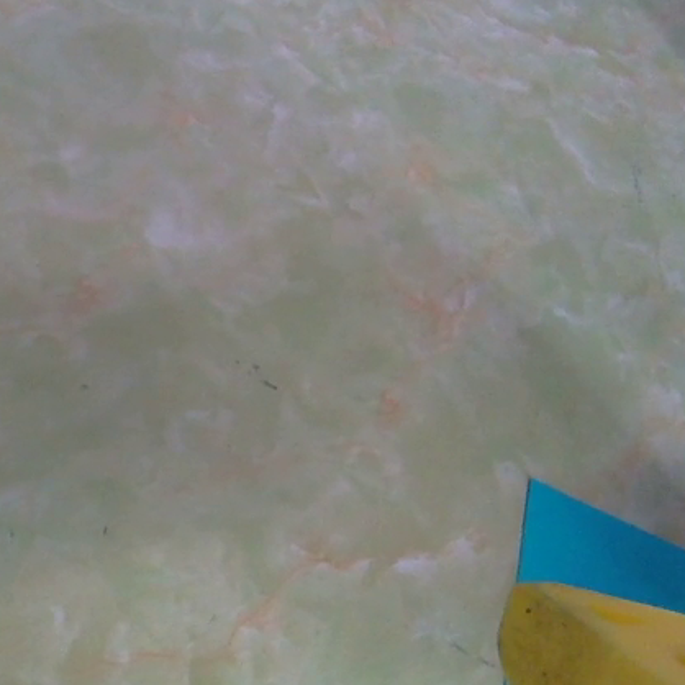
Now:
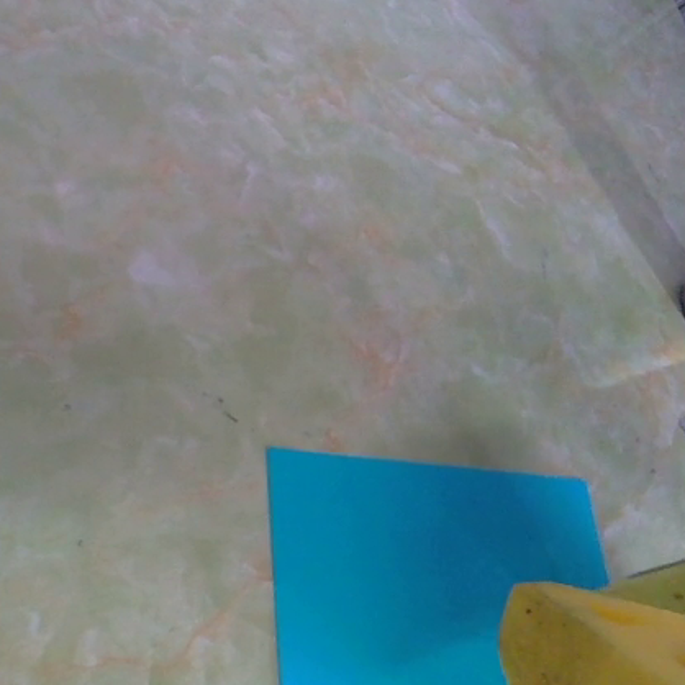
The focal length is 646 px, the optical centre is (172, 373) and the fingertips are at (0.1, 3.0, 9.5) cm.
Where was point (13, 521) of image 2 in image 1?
[32, 512]
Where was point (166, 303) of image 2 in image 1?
[188, 267]
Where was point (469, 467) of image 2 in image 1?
[555, 423]
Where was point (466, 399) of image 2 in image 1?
[547, 345]
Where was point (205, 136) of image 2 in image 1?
[224, 82]
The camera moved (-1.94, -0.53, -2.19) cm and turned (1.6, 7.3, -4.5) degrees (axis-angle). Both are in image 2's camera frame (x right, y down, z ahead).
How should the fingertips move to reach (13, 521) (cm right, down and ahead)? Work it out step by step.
Match in image 1: (32, 512)
Lens distortion: small
Without the rotation = (32, 512) rotated by (-1.6, -7.3, 4.5) degrees = (-70, 521)
Disparity in x = -70 - 13 = -83 px
Pixels from centre = -70 - 172 = -242 px
Depth = (focal length * move right - pixels from centre * move ahead) / disparity = (646 * (-1.94) - (-242) * (-2.19)) / (-83) = (-1253.24 - 529.98) / (-83) = -1783.22 / (-83) = 21.5 cm
Right of the camera = (x - centre x) * depth / focal length = (13 - 172) * 21.5 / 646 = -5.3 cm
Down from the camera = (y - centre y) * depth / focal length = (521 - 373) * 21.5 / 646 = 4.9 cm
Offset = (right, down, depth) - fingertips = (-5.3, 4.9, 21.5) - (0.1, 3.0, 9.5) = (-5.4, 1.9, 12.0) cm
Between the fingers? no
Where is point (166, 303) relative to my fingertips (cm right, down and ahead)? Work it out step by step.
Match in image 1: (188, 267)
Lens distortion: small
Without the rotation = (188, 267) rotated by (-1.6, -7.3, 4.5) degrees = (113, 283)
Disparity in x = 113 - 166 = -53 px
Pixels from centre = 113 - 172 = -59 px
Depth = (focal length * move right - pixels from centre * move ahead) / disparity = (646 * (-1.94) - (-59) * (-2.19)) / (-53) = (-1253.24 - 129.21) / (-53) = -1382.45 / (-53) = 26.1 cm
Right of the camera = (x - centre x) * depth / focal length = (166 - 172) * 26.1 / 646 = -0.2 cm
Down from the camera = (y - centre y) * depth / focal length = (303 - 373) * 26.1 / 646 = -2.8 cm
Offset = (right, down, depth) - fingertips = (-0.2, -2.8, 26.1) - (0.1, 3.0, 9.5) = (-0.3, -5.8, 16.6) cm
Between the fingers? no
